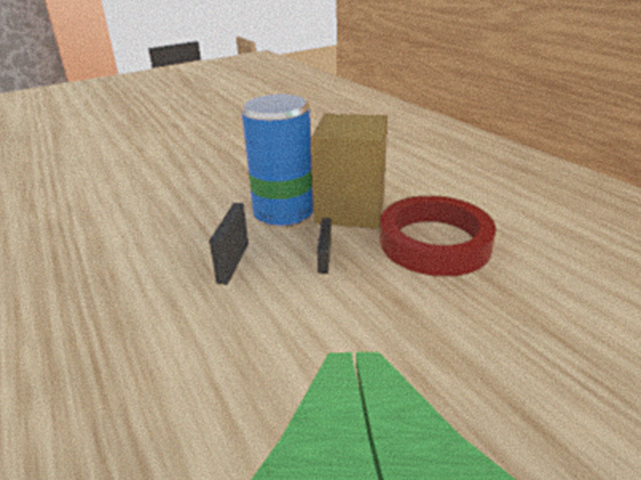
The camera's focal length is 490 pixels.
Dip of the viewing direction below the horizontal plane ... 34°
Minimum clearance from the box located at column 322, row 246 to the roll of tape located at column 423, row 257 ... 5 cm
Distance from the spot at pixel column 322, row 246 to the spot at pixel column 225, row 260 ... 8 cm
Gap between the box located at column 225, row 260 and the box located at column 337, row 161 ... 7 cm
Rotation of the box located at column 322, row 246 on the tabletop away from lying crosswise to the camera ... 86°
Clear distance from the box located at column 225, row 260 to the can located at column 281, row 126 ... 3 cm
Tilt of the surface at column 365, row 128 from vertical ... 90°
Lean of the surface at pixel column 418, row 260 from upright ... 0°
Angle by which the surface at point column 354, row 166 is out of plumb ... 0°
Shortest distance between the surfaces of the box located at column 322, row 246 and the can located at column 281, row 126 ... 3 cm
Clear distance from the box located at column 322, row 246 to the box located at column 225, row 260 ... 7 cm
